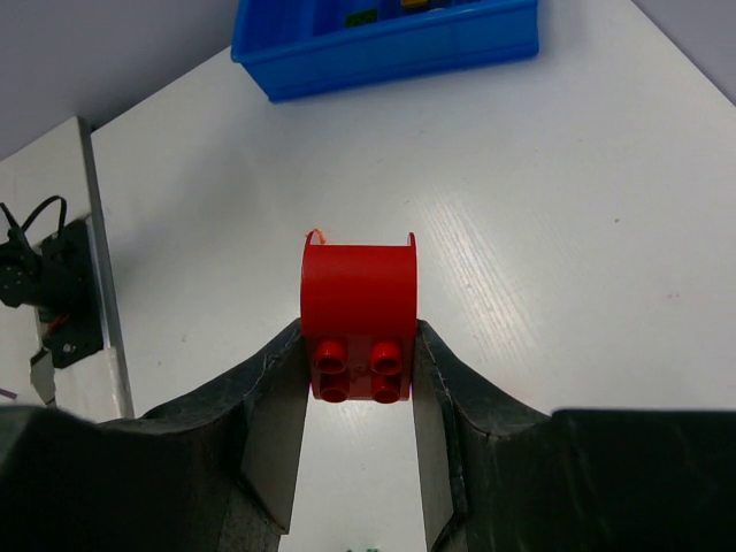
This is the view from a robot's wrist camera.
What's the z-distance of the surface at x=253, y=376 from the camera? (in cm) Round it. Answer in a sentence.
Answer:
The depth of the surface at x=253, y=376 is 9 centimetres.
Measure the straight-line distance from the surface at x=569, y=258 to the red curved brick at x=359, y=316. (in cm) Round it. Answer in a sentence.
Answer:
Between the surface at x=569, y=258 and the red curved brick at x=359, y=316, the distance is 35 centimetres.
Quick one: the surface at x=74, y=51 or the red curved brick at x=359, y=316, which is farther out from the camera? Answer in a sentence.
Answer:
Comparing how far the red curved brick at x=359, y=316 and the surface at x=74, y=51 are from the camera, the farther is the surface at x=74, y=51.
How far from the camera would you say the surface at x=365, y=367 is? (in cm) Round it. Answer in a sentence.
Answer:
The estimated depth of the surface at x=365, y=367 from the camera is 13 centimetres.
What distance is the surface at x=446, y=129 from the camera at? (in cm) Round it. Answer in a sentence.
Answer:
Seen from the camera, the surface at x=446, y=129 lies at a depth of 50 centimetres.
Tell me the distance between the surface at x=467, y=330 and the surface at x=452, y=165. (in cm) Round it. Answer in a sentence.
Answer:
The distance from the surface at x=467, y=330 to the surface at x=452, y=165 is 18 centimetres.
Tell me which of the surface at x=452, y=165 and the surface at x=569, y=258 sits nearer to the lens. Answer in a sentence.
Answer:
Of the two, the surface at x=452, y=165 and the surface at x=569, y=258, the one nearest the camera is the surface at x=569, y=258.
